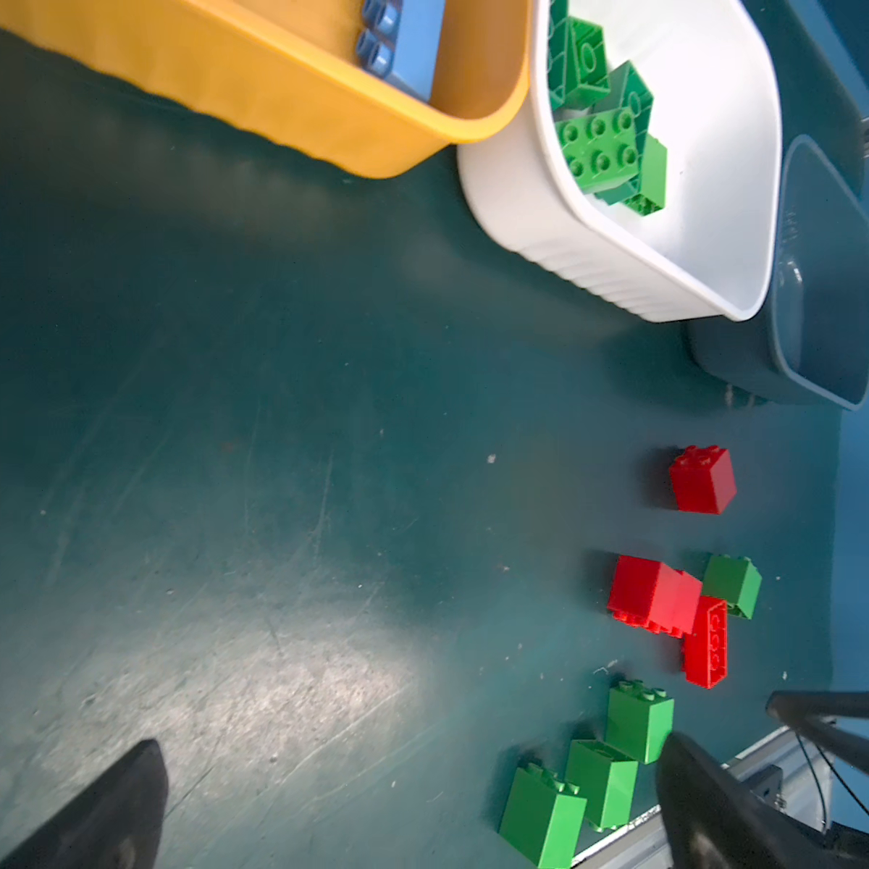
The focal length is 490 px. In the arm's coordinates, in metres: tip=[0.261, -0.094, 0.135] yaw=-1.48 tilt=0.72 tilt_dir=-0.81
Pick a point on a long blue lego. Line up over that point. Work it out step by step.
Long blue lego: at (397, 46)
Going straight down, the gripper lands at: (227, 596)
Offset right in the image ≈ 0.060 m
Offset up in the image ≈ 0.204 m
Image right, in the arm's axes = (cos(yaw), sin(yaw)) = (cos(-1.48), sin(-1.48)) = (0.091, -0.996)
Image up, in the arm's axes = (-sin(yaw), cos(yaw)) = (0.996, 0.091)
Move = offset right * image right + offset up * image up = 0.060 * (0.091, -0.996) + 0.204 * (0.996, 0.091) = (0.209, -0.041) m
Target = tip + move = (0.261, -0.094) + (0.209, -0.041) = (0.470, -0.135) m
Length of the move = sqrt(0.209^2 + (-0.041)^2) = 0.213 m
Lined up before the move (within 0.02 m)? 0.213 >= 0.02, so no
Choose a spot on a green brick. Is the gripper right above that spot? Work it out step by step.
Green brick: at (542, 822)
Going straight down, the gripper lands at: (227, 596)
Offset right in the image ≈ 0.167 m
Offset up in the image ≈ -0.145 m
Image right, in the arm's axes = (cos(yaw), sin(yaw)) = (cos(-1.48), sin(-1.48)) = (0.091, -0.996)
Image up, in the arm's axes = (-sin(yaw), cos(yaw)) = (0.996, 0.091)
Move = offset right * image right + offset up * image up = 0.167 * (0.091, -0.996) + (-0.145) * (0.996, 0.091) = (-0.129, -0.180) m
Target = tip + move = (0.261, -0.094) + (-0.129, -0.180) = (0.132, -0.274) m
Length of the move = sqrt((-0.129)^2 + (-0.180)^2) = 0.221 m
Lined up (within 0.02 m)? 0.221 >= 0.02, so no
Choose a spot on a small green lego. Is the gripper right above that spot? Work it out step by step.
Small green lego: at (734, 577)
Going straight down, the gripper lands at: (227, 596)
Offset right in the image ≈ 0.414 m
Offset up in the image ≈ -0.048 m (measured in the arm's xy plane; from this camera angle, the point appears above the landing spot)
Image right, in the arm's axes = (cos(yaw), sin(yaw)) = (cos(-1.48), sin(-1.48)) = (0.091, -0.996)
Image up, in the arm's axes = (-sin(yaw), cos(yaw)) = (0.996, 0.091)
Move = offset right * image right + offset up * image up = 0.414 * (0.091, -0.996) + (-0.048) * (0.996, 0.091) = (-0.010, -0.417) m
Target = tip + move = (0.261, -0.094) + (-0.010, -0.417) = (0.251, -0.511) m
Length of the move = sqrt((-0.010)^2 + (-0.417)^2) = 0.417 m
Lined up (within 0.02 m)? 0.417 >= 0.02, so no
